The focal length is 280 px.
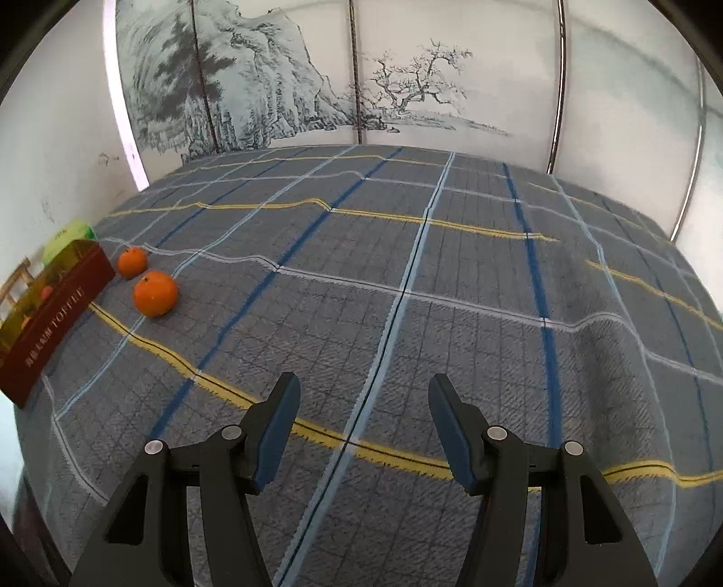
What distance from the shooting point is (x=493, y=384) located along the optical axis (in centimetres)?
13.7

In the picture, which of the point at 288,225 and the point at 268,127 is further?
the point at 268,127

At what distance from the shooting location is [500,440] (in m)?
0.068

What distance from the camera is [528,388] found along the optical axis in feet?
0.433

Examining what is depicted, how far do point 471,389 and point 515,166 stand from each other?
0.506 m

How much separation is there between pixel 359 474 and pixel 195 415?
0.096 metres

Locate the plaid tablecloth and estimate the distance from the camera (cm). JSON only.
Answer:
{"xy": [407, 293], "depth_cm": 19.1}

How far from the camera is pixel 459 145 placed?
21.97 inches

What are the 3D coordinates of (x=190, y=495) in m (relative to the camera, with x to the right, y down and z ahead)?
(-0.086, 0.095, 0.095)

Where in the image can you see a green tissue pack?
(67, 239)

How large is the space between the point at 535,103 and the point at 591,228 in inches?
15.22

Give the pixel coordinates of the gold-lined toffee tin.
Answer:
(54, 307)

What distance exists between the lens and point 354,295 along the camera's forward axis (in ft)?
0.628

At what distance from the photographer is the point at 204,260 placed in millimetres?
238

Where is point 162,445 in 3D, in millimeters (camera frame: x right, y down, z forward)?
(-60, 42, 60)

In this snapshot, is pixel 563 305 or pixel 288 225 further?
pixel 288 225

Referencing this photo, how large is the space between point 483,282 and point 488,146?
0.533m

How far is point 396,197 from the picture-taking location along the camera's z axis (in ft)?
1.011

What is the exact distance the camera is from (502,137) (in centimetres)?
50.1

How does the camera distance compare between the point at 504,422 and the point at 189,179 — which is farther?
the point at 189,179
